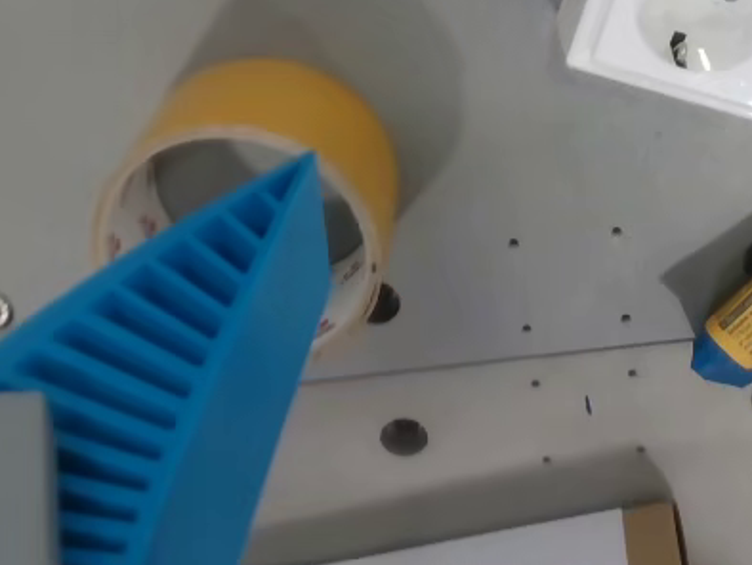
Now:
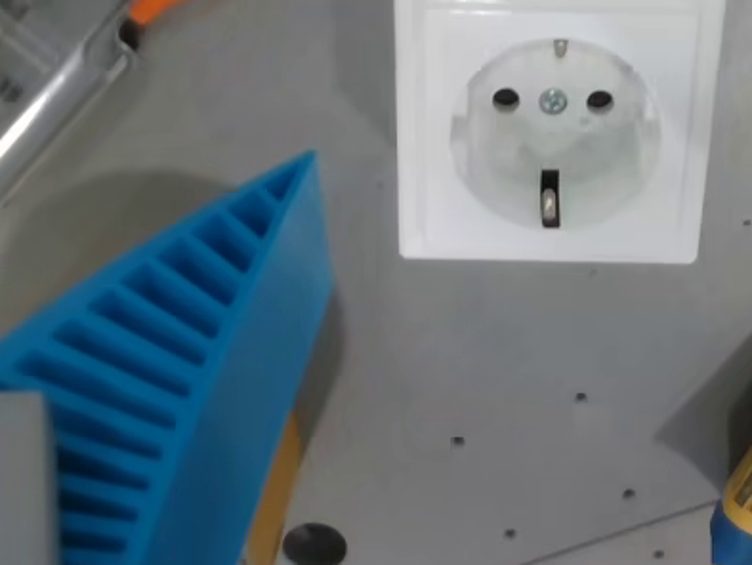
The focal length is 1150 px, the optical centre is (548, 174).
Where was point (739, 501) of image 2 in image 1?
[722, 325]
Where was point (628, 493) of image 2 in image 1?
[625, 317]
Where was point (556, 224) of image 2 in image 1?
[684, 66]
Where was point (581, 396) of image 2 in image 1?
[616, 229]
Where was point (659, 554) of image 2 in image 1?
[633, 373]
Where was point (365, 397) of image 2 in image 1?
[457, 189]
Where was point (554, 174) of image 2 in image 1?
[682, 36]
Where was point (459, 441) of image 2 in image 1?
[514, 243]
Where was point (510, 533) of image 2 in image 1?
[527, 328]
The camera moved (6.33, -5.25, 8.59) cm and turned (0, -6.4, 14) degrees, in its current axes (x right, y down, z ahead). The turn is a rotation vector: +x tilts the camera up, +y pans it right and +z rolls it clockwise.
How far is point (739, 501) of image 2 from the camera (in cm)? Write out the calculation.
Match in image 1: (722, 325)
Lens distortion: small
With the camera's turn undone = (722, 325) rotated by (0, 6.4, -14) degrees = (888, 265)
Shift in y = 265 - 501 = -236 px
Pixels from centre = 265 - 174 = 91 px
Depth = (focal length · move down - pixels from centre · move ahead) / shift = (1150 · (-5.25) - 91 · 8.59) / (-236) = (-6037.5 - 781.69) / (-236) = -6819.19 / (-236) = 28.9 cm
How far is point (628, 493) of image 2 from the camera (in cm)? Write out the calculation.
Match in image 1: (625, 317)
Lens distortion: small
With the camera's turn undone = (625, 317) rotated by (0, 6.4, -14) degrees = (787, 280)
Shift in y = 280 - 493 = -213 px
Pixels from centre = 280 - 174 = 106 px
Depth = (focal length · move down - pixels from centre · move ahead) / shift = (1150 · (-5.25) - 106 · 8.59) / (-213) = (-6037.5 - 910.54) / (-213) = -6948.04 / (-213) = 32.6 cm
